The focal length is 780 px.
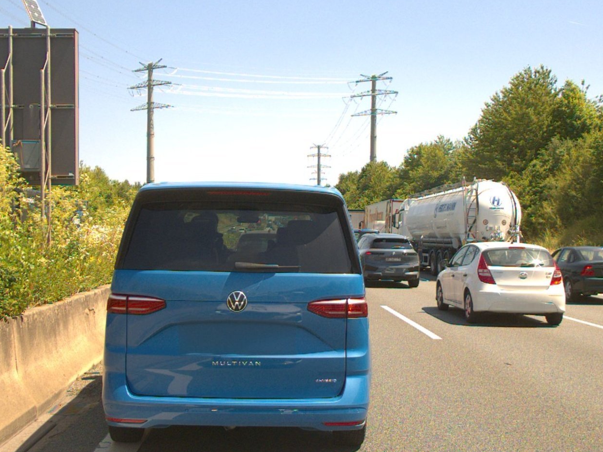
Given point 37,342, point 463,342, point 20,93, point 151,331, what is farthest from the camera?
point 463,342

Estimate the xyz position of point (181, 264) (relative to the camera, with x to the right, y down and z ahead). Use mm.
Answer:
(-771, 235, 4975)

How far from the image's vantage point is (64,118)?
1080 cm

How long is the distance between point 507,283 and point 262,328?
990 centimetres

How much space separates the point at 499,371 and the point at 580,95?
200 feet

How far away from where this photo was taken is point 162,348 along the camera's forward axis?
16.3 ft

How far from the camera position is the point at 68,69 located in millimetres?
10858

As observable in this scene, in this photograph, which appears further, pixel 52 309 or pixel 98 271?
pixel 98 271

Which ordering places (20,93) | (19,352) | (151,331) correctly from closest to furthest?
(151,331)
(19,352)
(20,93)

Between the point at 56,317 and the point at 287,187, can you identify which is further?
the point at 56,317

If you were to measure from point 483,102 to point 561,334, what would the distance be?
64883 mm

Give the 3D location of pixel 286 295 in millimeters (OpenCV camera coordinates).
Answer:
(-95, 424, 4966)

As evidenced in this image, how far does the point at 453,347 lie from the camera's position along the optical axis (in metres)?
11.1

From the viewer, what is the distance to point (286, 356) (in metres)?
4.95

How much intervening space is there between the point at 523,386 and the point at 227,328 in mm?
4363

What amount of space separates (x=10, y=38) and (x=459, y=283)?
949 centimetres

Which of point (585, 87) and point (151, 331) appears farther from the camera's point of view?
point (585, 87)

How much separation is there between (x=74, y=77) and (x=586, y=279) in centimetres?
1403

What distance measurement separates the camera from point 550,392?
790 cm

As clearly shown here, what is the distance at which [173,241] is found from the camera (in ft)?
16.7

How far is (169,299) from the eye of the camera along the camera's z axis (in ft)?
16.2

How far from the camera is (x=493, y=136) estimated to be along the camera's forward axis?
238 feet

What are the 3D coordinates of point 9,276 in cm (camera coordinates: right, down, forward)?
(-240, 40, 634)
